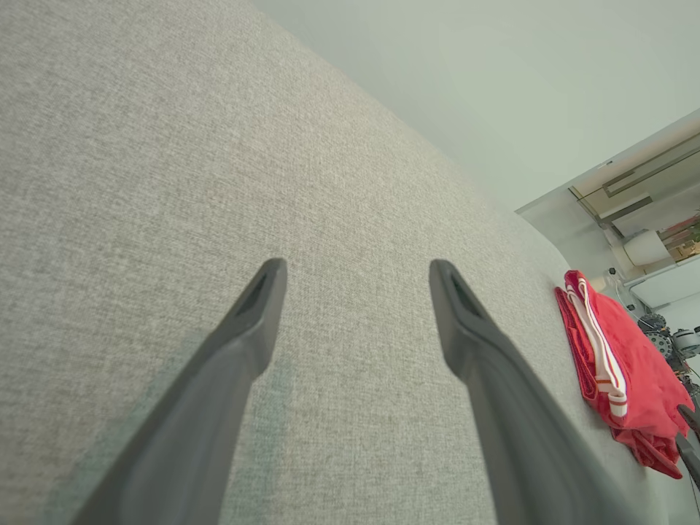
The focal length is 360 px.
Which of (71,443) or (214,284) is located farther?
(214,284)

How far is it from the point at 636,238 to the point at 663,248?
246 mm

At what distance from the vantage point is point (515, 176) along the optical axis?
83.7 centimetres

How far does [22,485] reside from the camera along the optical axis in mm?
85

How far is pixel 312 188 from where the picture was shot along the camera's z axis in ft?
0.65

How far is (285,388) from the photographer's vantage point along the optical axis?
0.14 m

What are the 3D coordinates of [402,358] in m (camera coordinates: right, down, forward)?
(0.028, 0.051, 0.191)

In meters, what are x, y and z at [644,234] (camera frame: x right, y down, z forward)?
(2.991, -0.284, 3.546)

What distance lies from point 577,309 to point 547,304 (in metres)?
0.05

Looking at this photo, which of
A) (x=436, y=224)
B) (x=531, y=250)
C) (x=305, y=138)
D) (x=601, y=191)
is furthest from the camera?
(x=601, y=191)

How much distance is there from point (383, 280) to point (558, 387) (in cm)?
21.8

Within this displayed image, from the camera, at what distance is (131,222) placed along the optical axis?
125 millimetres

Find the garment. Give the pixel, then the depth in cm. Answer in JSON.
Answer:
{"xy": [615, 364], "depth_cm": 35.7}

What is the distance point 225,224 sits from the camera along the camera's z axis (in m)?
0.15

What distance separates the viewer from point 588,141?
74.8cm

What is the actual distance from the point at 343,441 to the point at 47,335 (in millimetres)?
112

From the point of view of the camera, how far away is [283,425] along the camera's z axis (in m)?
0.14

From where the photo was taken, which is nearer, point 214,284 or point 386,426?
point 214,284
